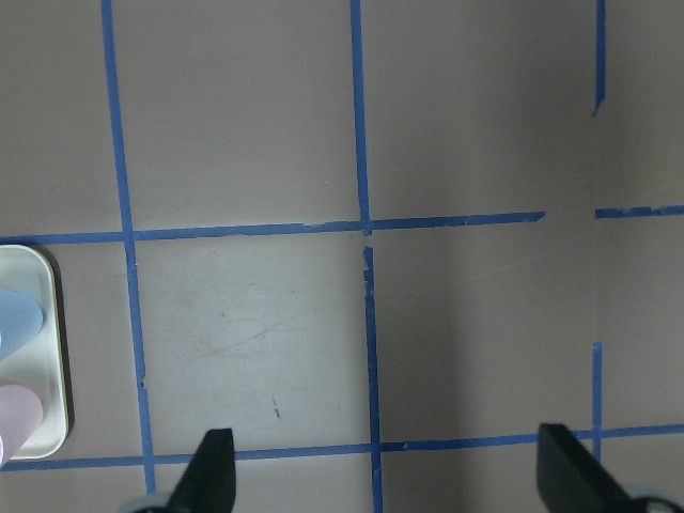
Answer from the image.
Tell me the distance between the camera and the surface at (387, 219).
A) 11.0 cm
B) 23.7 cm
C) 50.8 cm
C)
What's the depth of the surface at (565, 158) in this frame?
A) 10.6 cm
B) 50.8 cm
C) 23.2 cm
B)
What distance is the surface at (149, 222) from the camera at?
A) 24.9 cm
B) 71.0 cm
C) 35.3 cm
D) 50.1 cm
D)
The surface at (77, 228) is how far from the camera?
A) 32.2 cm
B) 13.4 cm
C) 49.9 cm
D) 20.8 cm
C)
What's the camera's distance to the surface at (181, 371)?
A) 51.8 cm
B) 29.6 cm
A)
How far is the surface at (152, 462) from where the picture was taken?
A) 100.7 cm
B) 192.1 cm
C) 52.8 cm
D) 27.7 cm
C)
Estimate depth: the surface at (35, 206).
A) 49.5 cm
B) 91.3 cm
A)
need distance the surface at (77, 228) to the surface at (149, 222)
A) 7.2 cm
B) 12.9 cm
A)
